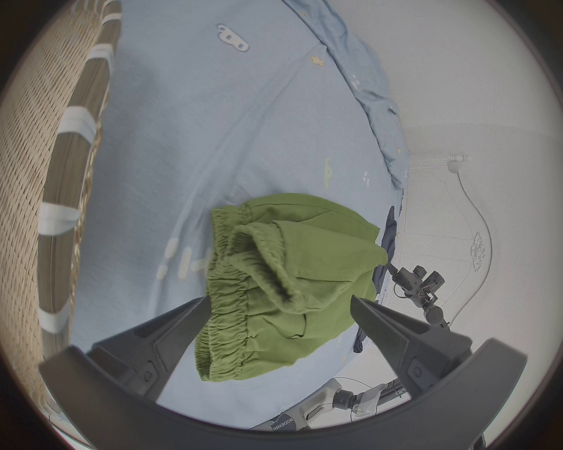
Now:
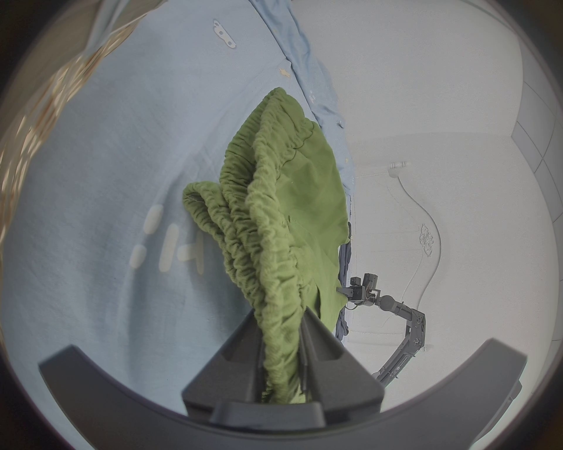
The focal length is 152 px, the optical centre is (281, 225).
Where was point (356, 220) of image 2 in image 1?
[406, 217]
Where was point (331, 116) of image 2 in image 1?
[380, 102]
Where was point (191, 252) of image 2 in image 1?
[201, 265]
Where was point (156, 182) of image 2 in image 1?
[172, 216]
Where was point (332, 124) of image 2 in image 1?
[380, 110]
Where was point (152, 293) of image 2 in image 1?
[173, 292]
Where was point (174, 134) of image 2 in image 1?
[183, 172]
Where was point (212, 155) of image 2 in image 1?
[221, 181]
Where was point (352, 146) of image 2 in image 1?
[410, 132]
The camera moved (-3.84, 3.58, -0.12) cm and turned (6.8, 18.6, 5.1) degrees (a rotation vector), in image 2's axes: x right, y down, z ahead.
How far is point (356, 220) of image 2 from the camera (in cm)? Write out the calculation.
Same point in image 1: (406, 217)
Lens distortion: too large to triangulate
Depth ≈ 109.6 cm
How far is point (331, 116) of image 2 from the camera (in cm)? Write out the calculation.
Same point in image 1: (380, 102)
Lens distortion: too large to triangulate
Depth ≈ 47.7 cm
